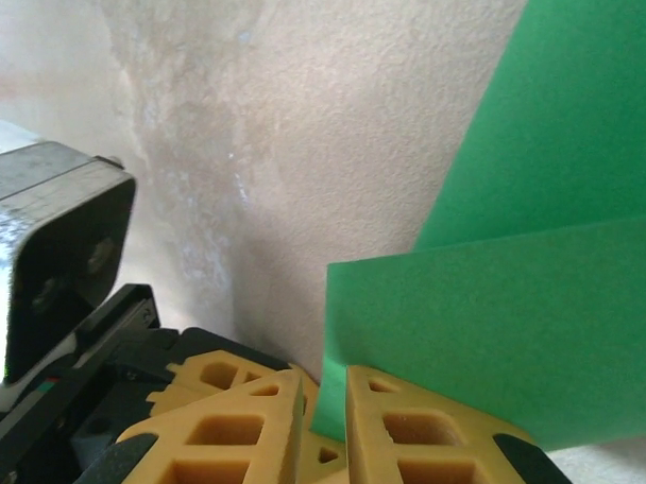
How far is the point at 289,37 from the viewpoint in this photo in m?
0.10

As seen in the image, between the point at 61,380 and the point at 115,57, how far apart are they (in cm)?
13.3

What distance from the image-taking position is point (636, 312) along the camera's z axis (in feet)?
0.21

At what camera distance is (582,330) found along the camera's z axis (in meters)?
0.07

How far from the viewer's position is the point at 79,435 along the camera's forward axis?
0.352ft

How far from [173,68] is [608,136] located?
135 millimetres

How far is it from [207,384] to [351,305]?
0.230ft

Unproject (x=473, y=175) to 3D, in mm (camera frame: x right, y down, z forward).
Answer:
(29, -13, 79)

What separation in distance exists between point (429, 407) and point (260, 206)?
0.08 meters

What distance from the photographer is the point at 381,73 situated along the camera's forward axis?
3.51 inches

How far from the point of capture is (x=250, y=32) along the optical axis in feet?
0.38

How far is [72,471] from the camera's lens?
0.11 m

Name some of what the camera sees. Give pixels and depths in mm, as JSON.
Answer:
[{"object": "paper", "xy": [516, 334], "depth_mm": 70}]

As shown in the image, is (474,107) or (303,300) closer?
(474,107)

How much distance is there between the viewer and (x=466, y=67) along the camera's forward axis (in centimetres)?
7.6

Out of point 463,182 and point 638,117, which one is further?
point 463,182

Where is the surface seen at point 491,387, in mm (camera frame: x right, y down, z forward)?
(30, 26, 74)

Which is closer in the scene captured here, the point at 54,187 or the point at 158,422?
the point at 158,422
